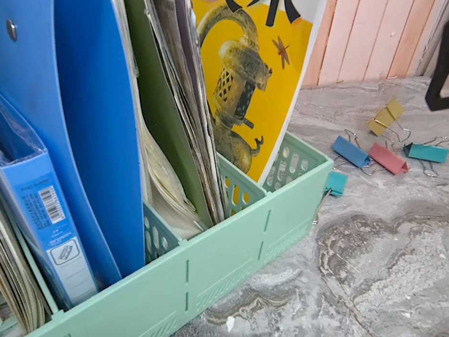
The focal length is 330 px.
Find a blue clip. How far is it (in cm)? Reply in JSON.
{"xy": [344, 147], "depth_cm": 45.1}
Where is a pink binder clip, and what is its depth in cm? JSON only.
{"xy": [379, 153], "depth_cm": 44.7}
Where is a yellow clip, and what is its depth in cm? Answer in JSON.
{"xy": [386, 116], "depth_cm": 49.2}
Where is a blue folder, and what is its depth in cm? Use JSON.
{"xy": [25, 7], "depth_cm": 12.0}
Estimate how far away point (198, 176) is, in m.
0.259
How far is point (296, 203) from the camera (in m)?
0.284
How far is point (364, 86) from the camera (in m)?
0.630
